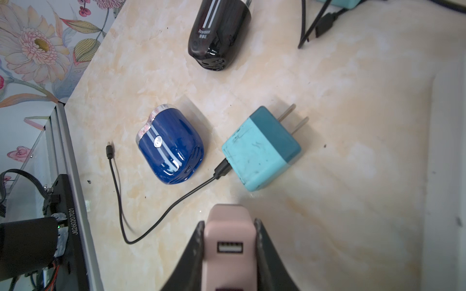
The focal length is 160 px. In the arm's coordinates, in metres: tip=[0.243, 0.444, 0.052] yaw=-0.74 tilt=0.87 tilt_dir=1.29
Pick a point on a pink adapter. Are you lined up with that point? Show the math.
Pink adapter: at (228, 242)
Going straight down, the gripper lands at: (228, 232)
Error right in the picture ≈ 0.009 m
Error up in the picture ≈ 0.000 m
Picture right, in the arm's axes = (cos(yaw), sin(yaw)) = (cos(-0.74), sin(-0.74)) = (0.738, -0.674)
Picture up, in the arm's axes = (-sin(yaw), cos(yaw)) = (0.674, 0.738)
Move = error right × picture right + error up × picture up = 0.009 × (0.738, -0.674) + 0.000 × (0.674, 0.738) = (0.007, -0.006) m
Goal = tip + move = (0.243, 0.444) + (0.007, -0.006) = (0.250, 0.438) m
Length of the move = √(0.007² + (-0.006)²) = 0.009 m
Lined up (within 0.02 m)? 0.009 < 0.02, so yes
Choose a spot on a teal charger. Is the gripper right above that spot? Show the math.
Teal charger: at (262, 148)
Going straight down, the gripper lands at: (228, 232)
Error right in the picture ≈ 0.019 m
Error up in the picture ≈ 0.047 m
Picture right, in the arm's axes = (cos(yaw), sin(yaw)) = (cos(-0.74), sin(-0.74)) = (0.738, -0.674)
Picture up, in the arm's axes = (-sin(yaw), cos(yaw)) = (0.674, 0.738)
Move = error right × picture right + error up × picture up = 0.019 × (0.738, -0.674) + 0.047 × (0.674, 0.738) = (0.046, 0.022) m
Goal = tip + move = (0.243, 0.444) + (0.046, 0.022) = (0.289, 0.466) m
Length of the move = √(0.046² + 0.022²) = 0.051 m
Lined up (within 0.02 m)? 0.051 ≥ 0.02, so no
